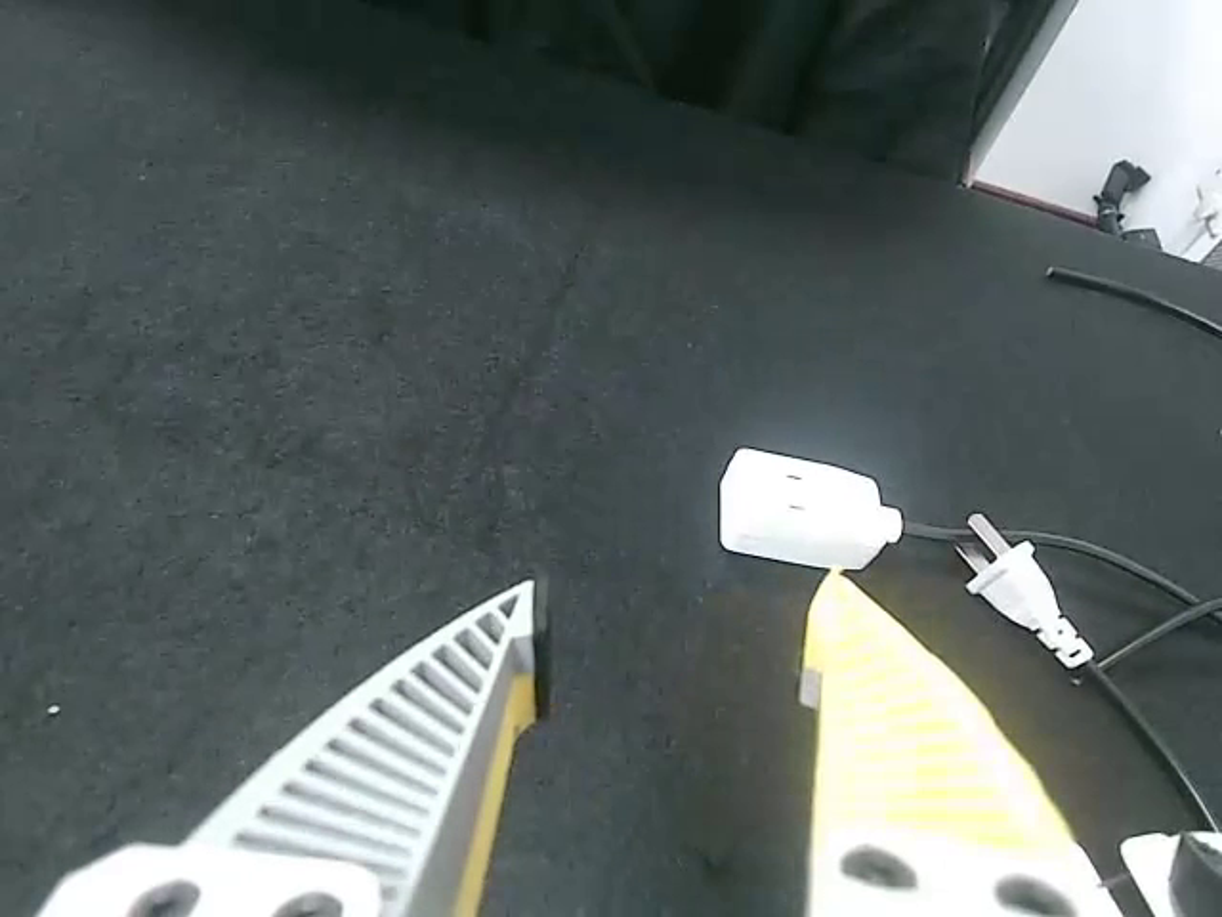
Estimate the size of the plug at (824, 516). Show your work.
Physical size ≈ 5.7 cm
Edges: (720, 495), (899, 532)
Size in pixels = sqrt((899 - 720)^2 + (532 - 495)^2) = 183 px
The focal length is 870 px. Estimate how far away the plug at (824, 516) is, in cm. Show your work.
Distance from the camera = focal length * physical size / size in pixels = 870 * 5.7 / 183 = 27.1 cm
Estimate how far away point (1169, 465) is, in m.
0.334
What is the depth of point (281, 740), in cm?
21.8
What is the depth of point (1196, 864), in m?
0.175
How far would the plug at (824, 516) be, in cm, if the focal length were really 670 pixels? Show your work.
Distance from the camera = focal length * physical size / size in pixels = 670 * 5.7 / 183 = 20.9 cm
